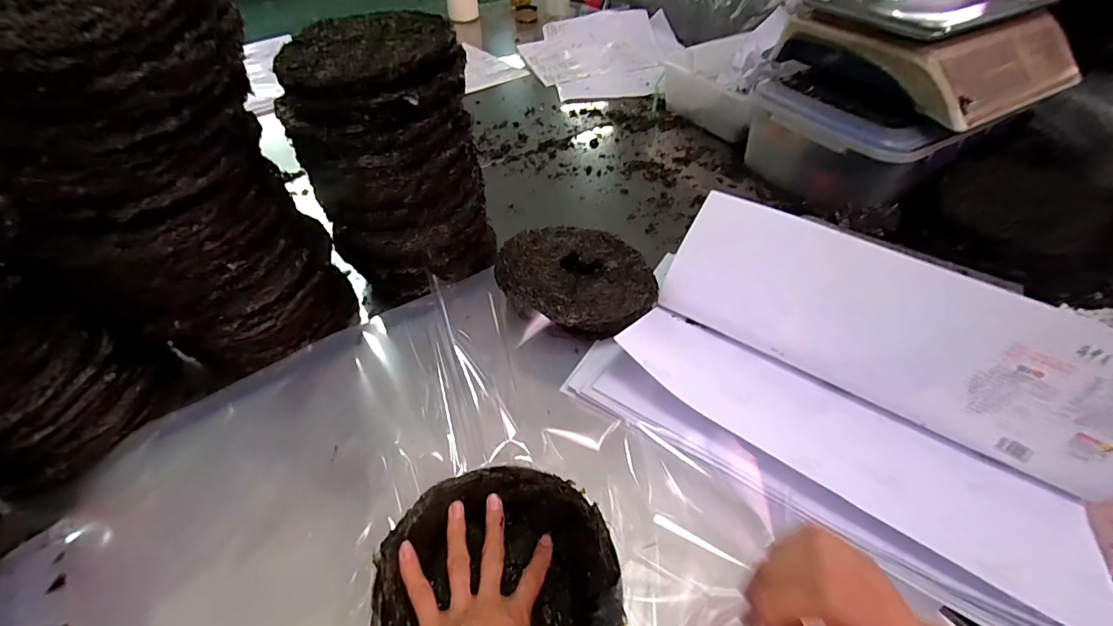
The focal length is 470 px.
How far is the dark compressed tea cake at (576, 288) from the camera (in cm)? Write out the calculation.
Endpoints: (503, 244), (653, 307)
Physical size ≈ 21.7 cm
Size in pixels = √((653 - 503)² + (307 - 244)²) = 163 px
Distance from the camera = focal length × physical size / size in pixels = 470 × 21.7 / 163 = 62.6 cm
